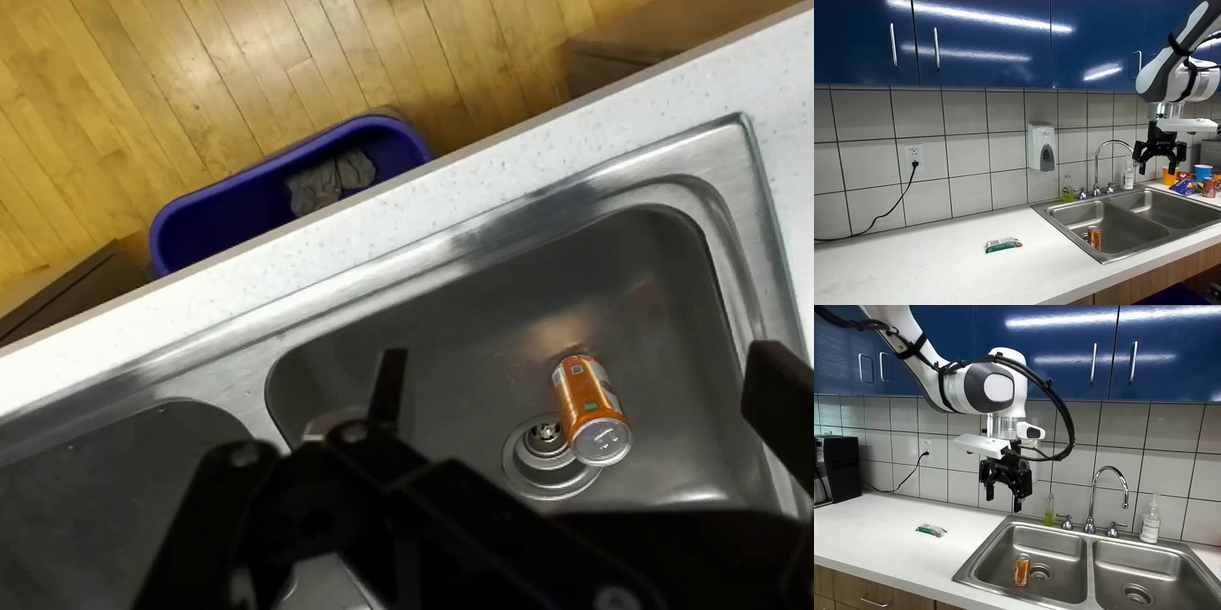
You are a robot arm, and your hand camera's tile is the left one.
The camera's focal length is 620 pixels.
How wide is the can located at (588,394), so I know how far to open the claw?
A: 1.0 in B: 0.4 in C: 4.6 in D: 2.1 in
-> D: 2.1 in
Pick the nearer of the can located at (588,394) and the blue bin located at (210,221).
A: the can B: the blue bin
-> A: the can
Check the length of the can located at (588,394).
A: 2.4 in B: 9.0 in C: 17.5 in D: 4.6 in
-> D: 4.6 in
